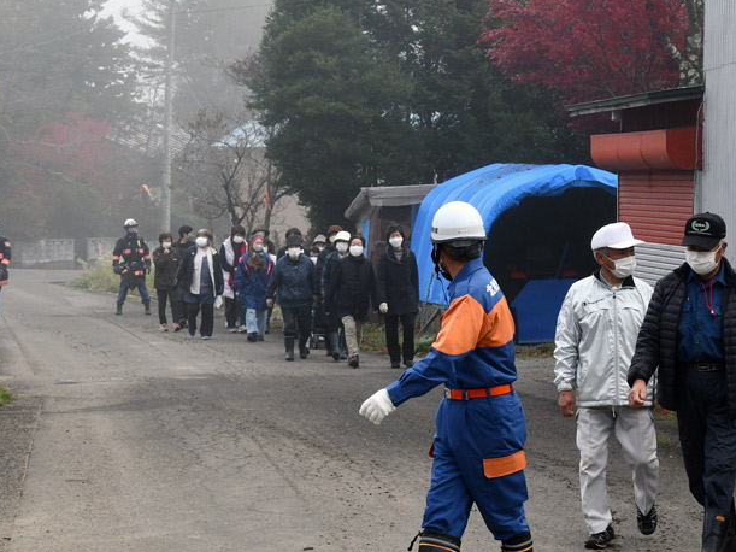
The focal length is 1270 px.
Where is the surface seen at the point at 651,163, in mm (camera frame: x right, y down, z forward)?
(3330, -1324, 14769)

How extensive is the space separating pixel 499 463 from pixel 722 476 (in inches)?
64.2

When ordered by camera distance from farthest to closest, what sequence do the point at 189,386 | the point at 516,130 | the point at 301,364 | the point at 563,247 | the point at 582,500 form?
the point at 516,130 > the point at 563,247 > the point at 301,364 > the point at 189,386 > the point at 582,500

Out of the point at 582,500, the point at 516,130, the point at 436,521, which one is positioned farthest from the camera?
the point at 516,130

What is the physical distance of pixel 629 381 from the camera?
717cm

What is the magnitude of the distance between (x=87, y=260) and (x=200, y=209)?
1171 inches

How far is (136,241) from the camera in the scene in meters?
27.9

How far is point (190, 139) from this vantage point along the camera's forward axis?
2030 inches

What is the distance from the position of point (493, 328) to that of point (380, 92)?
23902 mm

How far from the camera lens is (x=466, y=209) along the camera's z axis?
238 inches

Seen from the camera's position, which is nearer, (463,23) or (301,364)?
(301,364)

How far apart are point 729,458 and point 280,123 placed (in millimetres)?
26545

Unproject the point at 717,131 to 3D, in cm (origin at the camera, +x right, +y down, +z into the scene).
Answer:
(384, -158, 1375)

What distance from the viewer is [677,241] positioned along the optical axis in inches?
568

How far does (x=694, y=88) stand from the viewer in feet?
46.4

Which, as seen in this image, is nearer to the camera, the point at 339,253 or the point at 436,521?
the point at 436,521

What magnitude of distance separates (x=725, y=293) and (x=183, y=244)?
60.7 ft

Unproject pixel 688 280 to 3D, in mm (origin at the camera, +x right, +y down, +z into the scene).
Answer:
(1797, 25, 7044)

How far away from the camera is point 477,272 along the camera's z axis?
19.3 ft

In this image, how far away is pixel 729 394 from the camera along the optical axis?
22.1ft

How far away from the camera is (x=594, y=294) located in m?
7.75

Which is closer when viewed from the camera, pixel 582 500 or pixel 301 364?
pixel 582 500

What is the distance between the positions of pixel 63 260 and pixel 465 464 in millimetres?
62993
